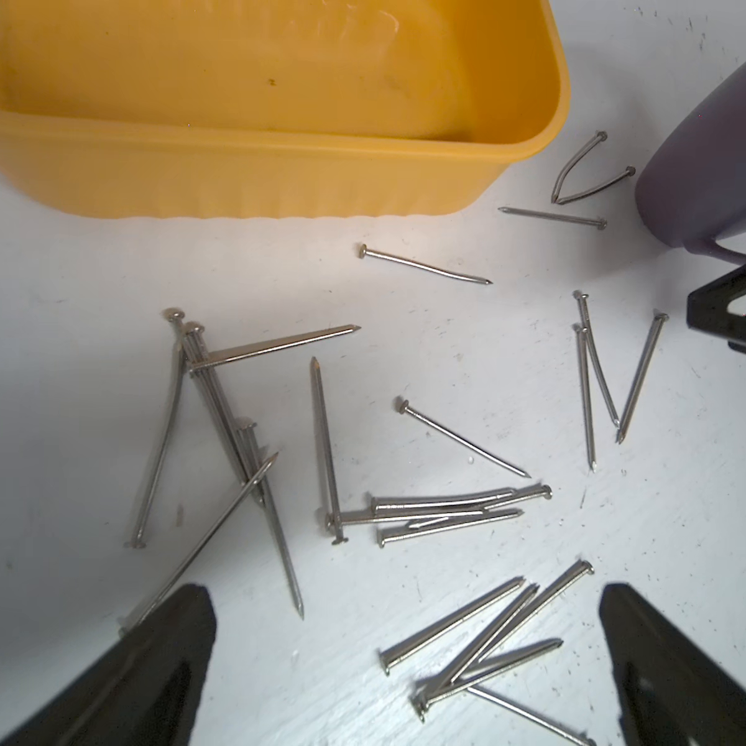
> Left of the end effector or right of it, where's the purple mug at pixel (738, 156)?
right
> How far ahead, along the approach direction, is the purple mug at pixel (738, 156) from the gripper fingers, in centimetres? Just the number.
18.0
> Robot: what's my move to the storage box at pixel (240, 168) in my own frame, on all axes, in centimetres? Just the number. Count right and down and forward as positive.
(-6.1, -7.9, +10.0)
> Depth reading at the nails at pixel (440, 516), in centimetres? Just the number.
18.7
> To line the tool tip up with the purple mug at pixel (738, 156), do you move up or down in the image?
up
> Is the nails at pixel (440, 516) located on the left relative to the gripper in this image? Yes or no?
no
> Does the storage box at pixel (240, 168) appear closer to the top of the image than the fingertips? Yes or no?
yes
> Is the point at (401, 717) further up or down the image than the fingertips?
down
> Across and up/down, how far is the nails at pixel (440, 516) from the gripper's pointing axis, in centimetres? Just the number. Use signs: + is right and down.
(+1.3, +5.3)
